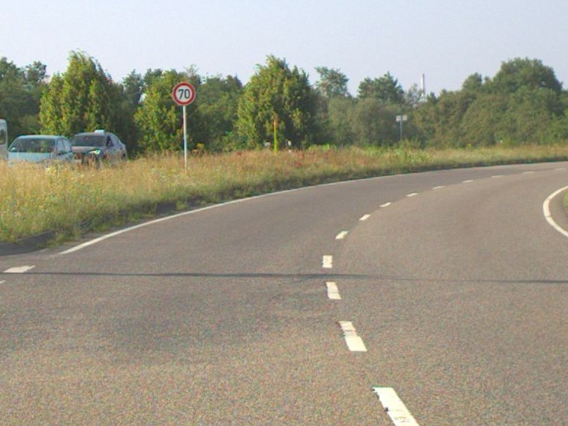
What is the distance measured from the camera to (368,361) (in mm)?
17586

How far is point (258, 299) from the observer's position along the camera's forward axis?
79.0ft

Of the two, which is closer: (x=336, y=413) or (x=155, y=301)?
(x=336, y=413)

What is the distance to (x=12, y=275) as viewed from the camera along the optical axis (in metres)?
27.4

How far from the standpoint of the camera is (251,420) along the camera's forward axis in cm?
1379

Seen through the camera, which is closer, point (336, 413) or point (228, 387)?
point (336, 413)

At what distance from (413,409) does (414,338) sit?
17.0 ft

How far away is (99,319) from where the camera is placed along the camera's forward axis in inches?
824

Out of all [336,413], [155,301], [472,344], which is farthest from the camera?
[155,301]

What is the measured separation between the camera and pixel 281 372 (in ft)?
54.4

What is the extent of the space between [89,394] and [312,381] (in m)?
1.62

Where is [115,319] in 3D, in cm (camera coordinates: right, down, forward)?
(-139, 88, 2094)

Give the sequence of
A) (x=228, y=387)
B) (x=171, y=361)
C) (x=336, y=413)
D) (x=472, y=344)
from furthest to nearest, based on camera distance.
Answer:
(x=472, y=344), (x=171, y=361), (x=228, y=387), (x=336, y=413)

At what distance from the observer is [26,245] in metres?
32.8

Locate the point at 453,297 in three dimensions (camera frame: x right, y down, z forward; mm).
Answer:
(1635, 811, 24539)

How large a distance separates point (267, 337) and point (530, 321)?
9.67 feet

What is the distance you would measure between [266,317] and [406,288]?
14.4 feet

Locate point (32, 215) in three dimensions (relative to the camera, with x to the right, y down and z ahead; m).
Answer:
(-3.55, 0.04, 35.78)

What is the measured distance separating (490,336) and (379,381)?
391cm

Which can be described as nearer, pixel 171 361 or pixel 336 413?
pixel 336 413

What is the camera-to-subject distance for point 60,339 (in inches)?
750

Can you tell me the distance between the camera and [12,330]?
19725 millimetres

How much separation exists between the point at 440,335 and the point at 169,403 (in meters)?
5.63
